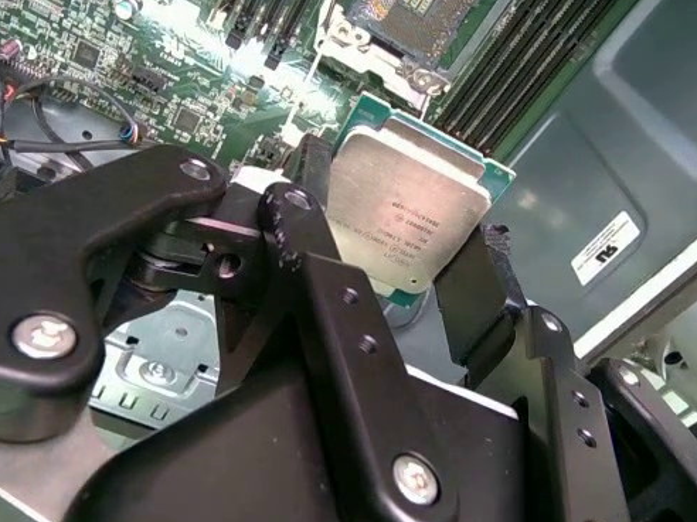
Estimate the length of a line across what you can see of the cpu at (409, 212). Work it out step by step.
Real span ≈ 4.2 cm
Edges: (329, 168), (463, 242)
Span in the image = √((463 − 329)² + (242 − 168)²) = 153 px
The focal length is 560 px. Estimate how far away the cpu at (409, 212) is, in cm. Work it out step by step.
Depth = focal length × real span / span in the image = 560 × 4.2 / 153 = 15.4 cm
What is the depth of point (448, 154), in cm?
14.1
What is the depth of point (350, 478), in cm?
6.2
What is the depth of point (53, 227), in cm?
7.6
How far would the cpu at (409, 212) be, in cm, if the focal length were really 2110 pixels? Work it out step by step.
Depth = focal length × real span / span in the image = 2110 × 4.2 / 153 = 57.9 cm
